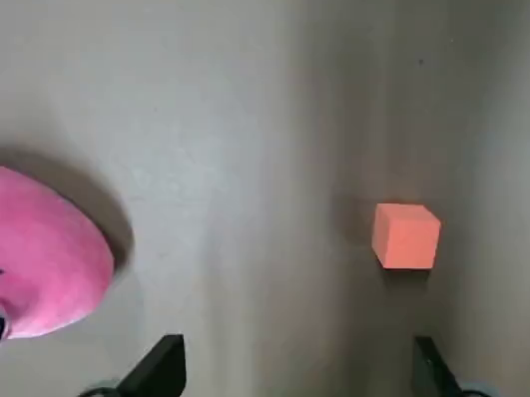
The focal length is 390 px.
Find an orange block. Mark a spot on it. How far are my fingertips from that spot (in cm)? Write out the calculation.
Where the fingertips would meet: pixel (300, 342), depth ≈ 15.6 cm
Orange block: pixel (406, 234), depth ≈ 43.9 cm
Ahead = object depth - fingertip depth = 43.9 - 15.6 = 28.3 cm
Right of the fingertips ≈ 10.5 cm
Down from the fingertips ≈ -3.0 cm
Distance = √(ahead² + right² + down²) = √(28.3² + 10.5² + (-3.0)²) = 30.3 cm
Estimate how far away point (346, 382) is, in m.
0.59
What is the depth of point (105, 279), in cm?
43.0
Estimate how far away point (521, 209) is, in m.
0.51
